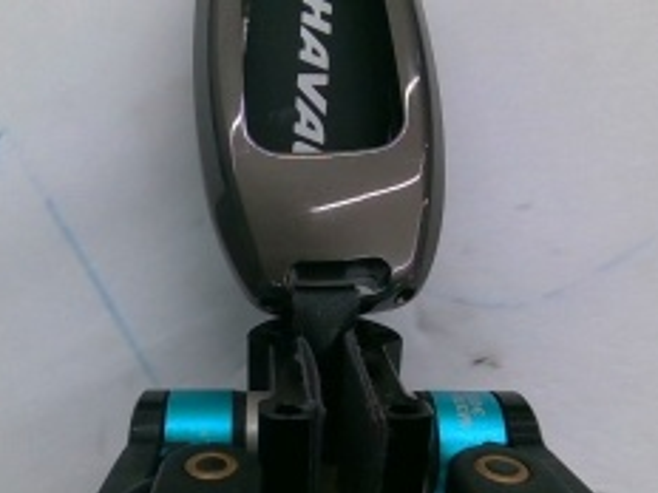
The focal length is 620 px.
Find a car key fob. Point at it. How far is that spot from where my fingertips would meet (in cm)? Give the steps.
Where the fingertips would meet: pixel (311, 380), depth ≈ 11.4 cm
Car key fob: pixel (319, 114), depth ≈ 9.3 cm
Forward = object depth - fingertip depth = 9.3 - 11.4 = -2.1 cm
Right of the fingertips ≈ 0.0 cm
Down from the fingertips ≈ -4.1 cm
Total distance = √(forward² + right² + down²) = √((-2.1)² + 0.0² + (-4.1)²) = 4.6 cm
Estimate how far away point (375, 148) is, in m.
0.091
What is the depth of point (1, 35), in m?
0.144
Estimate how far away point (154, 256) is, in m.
0.136
